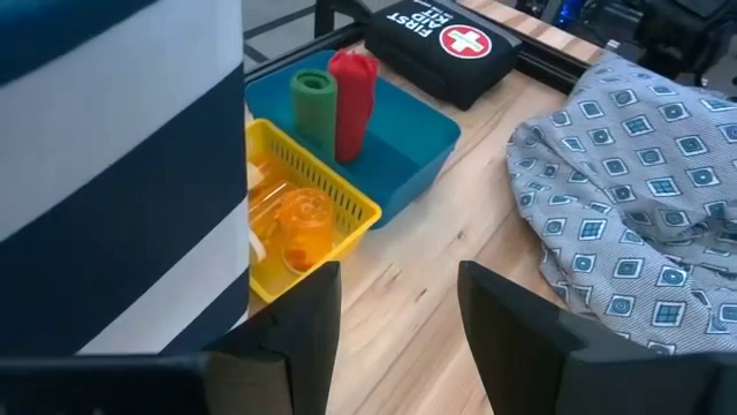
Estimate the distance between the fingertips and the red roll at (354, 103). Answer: 26.3cm
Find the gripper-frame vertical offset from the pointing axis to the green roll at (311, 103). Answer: 3.4cm up
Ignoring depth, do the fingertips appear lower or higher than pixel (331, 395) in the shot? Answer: higher
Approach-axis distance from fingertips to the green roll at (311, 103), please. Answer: 22.5cm
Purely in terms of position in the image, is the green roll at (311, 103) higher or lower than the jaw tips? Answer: higher
